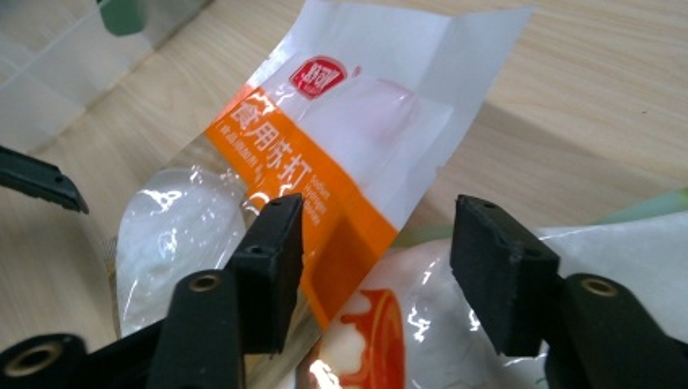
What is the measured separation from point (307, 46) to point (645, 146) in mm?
167

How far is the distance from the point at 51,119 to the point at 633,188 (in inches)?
14.54

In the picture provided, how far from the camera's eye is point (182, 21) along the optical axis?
0.300 m

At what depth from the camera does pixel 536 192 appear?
15.9cm

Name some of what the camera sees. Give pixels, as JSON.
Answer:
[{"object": "orange band", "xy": [325, 162]}]

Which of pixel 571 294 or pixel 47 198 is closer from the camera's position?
pixel 571 294

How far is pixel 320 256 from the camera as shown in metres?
0.119

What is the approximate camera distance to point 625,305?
60mm

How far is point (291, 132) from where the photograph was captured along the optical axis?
156 mm

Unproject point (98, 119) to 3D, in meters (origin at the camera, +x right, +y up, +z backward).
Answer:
(-0.197, 0.062, -0.281)

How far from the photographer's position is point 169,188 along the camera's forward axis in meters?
0.168

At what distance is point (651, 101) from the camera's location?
16.2cm

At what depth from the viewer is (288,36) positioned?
0.197 metres

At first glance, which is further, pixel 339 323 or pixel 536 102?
pixel 536 102

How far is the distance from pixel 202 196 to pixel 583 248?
0.517 feet

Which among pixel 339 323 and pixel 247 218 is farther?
pixel 247 218

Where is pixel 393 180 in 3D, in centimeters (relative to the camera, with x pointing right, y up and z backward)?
(1.5, 0.4, -10.4)

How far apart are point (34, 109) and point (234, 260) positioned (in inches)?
11.17
